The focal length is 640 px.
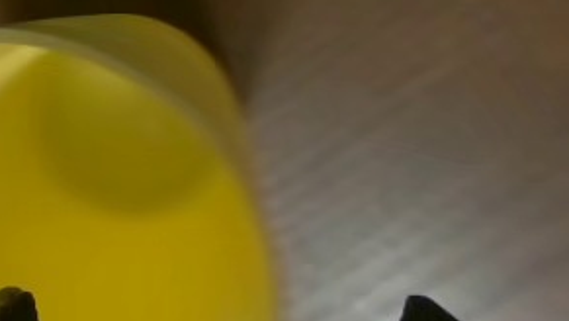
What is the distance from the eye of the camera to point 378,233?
0.594 ft

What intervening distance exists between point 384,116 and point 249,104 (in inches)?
1.38

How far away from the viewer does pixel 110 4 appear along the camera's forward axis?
15.5cm

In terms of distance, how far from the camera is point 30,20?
0.512 ft

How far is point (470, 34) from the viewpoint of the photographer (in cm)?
16.2

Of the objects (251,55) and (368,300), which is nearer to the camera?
(251,55)

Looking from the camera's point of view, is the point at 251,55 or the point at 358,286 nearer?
the point at 251,55

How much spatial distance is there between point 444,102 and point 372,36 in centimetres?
2.6

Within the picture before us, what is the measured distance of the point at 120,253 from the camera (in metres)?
0.16

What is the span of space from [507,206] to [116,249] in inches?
4.11

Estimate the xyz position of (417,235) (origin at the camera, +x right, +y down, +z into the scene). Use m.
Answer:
(0.036, 0.020, 0.182)

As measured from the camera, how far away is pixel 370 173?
17.4cm

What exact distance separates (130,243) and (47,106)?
4.2 cm

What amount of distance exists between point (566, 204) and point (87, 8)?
136 mm

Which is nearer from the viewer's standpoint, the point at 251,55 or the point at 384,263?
the point at 251,55

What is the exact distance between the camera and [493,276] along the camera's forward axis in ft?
0.61

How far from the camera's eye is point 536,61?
0.17 meters

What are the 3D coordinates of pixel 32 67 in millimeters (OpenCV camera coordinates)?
(-65, -24, 156)

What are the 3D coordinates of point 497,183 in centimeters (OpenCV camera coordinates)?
(5.6, 0.6, 17.6)

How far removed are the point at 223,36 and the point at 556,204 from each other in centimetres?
9.9

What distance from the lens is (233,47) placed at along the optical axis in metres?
0.16
